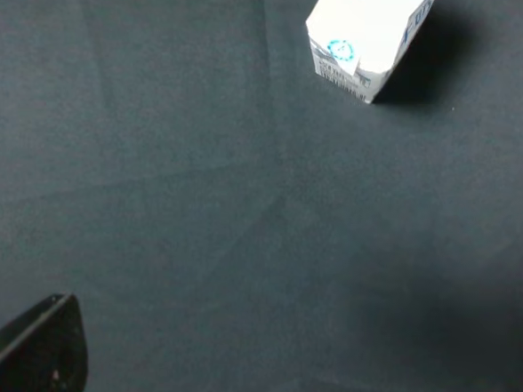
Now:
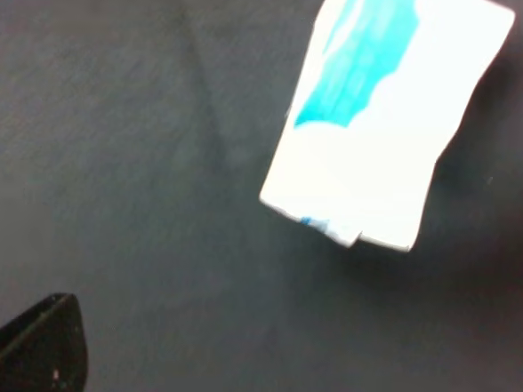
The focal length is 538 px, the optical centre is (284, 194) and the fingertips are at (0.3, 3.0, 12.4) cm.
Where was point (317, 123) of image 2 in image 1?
out of view
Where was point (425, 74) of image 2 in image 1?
out of view
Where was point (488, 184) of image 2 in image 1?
[451, 110]
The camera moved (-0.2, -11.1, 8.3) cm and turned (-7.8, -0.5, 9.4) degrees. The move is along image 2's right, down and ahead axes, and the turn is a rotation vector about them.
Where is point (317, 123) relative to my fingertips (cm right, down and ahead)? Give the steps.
Same point in image 1: out of view, so can't triangulate
Depth ≈ 15.0 cm
Right of the camera = (x − centre x) × depth / focal length = (317 − 284) × 15.0 / 538 = 0.9 cm
Down from the camera = (y − centre y) × depth / focal length = (123 − 194) × 15.0 / 538 = -2.0 cm
Offset = (right, down, depth) − fingertips = (0.9, -2.0, 15.0) − (0.3, 3.0, 12.4) = (0.6, -5.0, 2.6) cm
Between the fingers? no
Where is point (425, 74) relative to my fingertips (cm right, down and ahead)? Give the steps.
Same point in image 1: out of view, so can't triangulate
Depth ≈ 14.4 cm
Right of the camera = (x − centre x) × depth / focal length = (425 − 284) × 14.4 / 538 = 3.8 cm
Down from the camera = (y − centre y) × depth / focal length = (74 − 194) × 14.4 / 538 = -3.2 cm
Offset = (right, down, depth) − fingertips = (3.8, -3.2, 14.4) − (0.3, 3.0, 12.4) = (3.5, -6.2, 2.0) cm
Between the fingers? no
